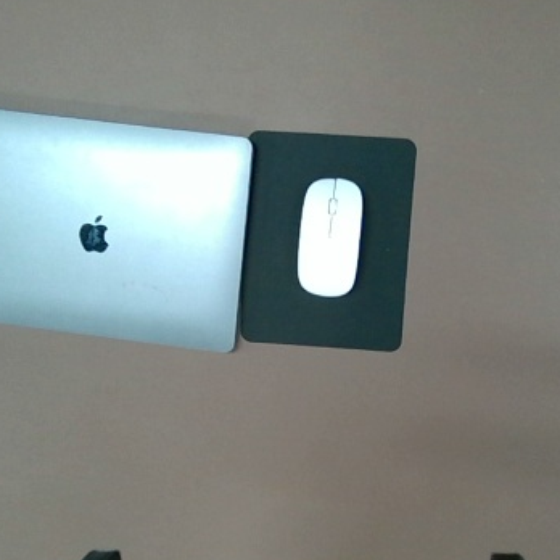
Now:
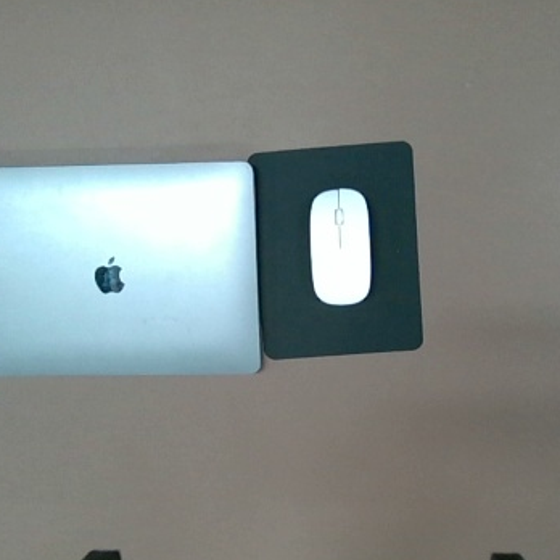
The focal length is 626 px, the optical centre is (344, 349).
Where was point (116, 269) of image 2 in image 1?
[102, 228]
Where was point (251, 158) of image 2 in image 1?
[253, 135]
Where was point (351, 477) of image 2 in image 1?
[311, 470]
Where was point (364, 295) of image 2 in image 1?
[347, 289]
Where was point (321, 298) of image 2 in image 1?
[303, 286]
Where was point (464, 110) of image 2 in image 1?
[473, 116]
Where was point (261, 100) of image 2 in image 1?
[270, 78]
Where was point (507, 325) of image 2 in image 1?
[488, 340]
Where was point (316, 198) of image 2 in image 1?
[312, 185]
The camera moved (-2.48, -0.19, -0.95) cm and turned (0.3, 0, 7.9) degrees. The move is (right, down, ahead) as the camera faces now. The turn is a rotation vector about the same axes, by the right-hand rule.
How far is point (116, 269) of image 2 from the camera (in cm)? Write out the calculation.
In image 1: (102, 228)
Lens distortion: small
With the camera's turn undone = (102, 228) rotated by (-0.3, 0, -7.9) degrees = (88, 266)
Disparity in x = 88 - 116 = -28 px
Pixels from centre = 88 - 344 = -256 px
Depth = (focal length · move right - pixels from centre · move ahead) / disparity = (626 · (-2.48) - (-256) · (-0.95)) / (-28) = (-1552.48 - 243.2) / (-28) = -1795.68 / (-28) = 64.1 cm
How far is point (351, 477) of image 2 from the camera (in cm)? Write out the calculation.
In image 1: (311, 470)
Lens distortion: small
With the camera's turn undone = (311, 470) rotated by (-0.3, 0, -7.9) degrees = (328, 477)
Disparity in x = 328 - 351 = -23 px
Pixels from centre = 328 - 344 = -16 px
Depth = (focal length · move right - pixels from centre · move ahead) / disparity = (626 · (-2.48) - (-16) · (-0.95)) / (-23) = (-1552.48 - 15.2) / (-23) = -1567.68 / (-23) = 68.2 cm
